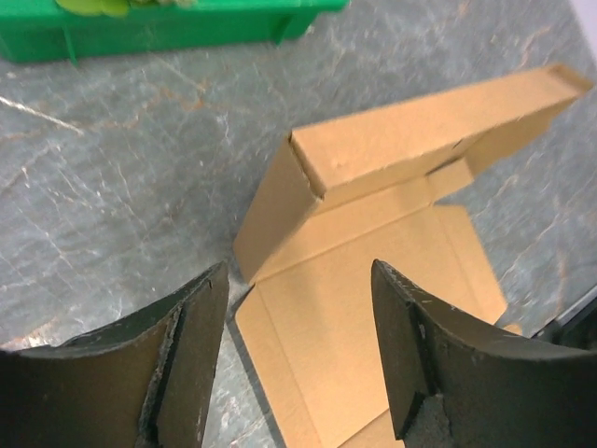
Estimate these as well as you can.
How far must I translate sideways so my jaws align with the green plastic crate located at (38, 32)?
left by 14.2 cm

left or right for the box located at (337, 187)
right

Along the line the hand is pointing, how far ahead of the fingertips does the box located at (337, 187) lie?
2.2 cm

if the hand moves 20 cm straight ahead, does it still fall short of the green plastic crate
no

